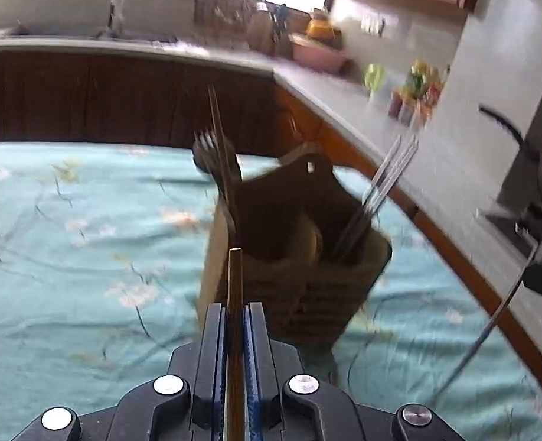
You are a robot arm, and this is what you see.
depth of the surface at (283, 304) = 12 in
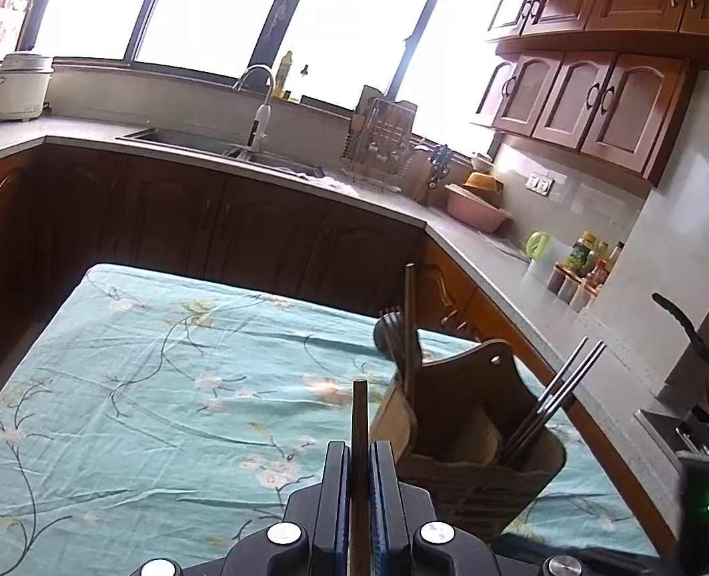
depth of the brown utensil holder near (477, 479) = 10 in
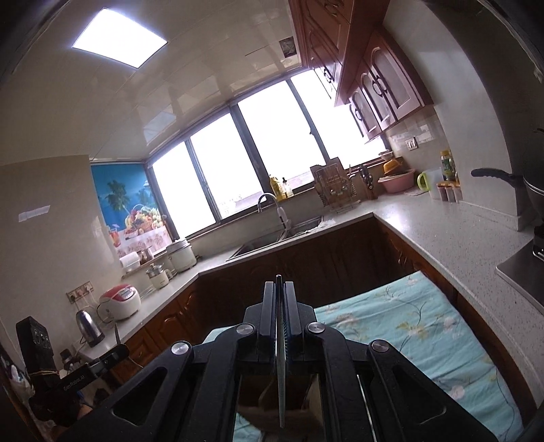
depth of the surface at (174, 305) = 50 in
